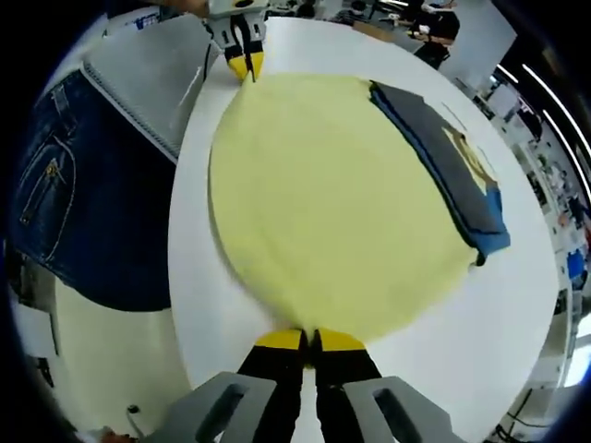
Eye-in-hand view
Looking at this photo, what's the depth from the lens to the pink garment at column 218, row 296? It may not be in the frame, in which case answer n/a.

n/a

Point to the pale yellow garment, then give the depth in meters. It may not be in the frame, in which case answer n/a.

column 332, row 203, 0.148 metres

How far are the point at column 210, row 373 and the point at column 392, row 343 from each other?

They're about 0.130 metres apart.

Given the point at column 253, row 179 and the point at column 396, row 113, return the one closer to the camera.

The point at column 253, row 179 is closer to the camera.

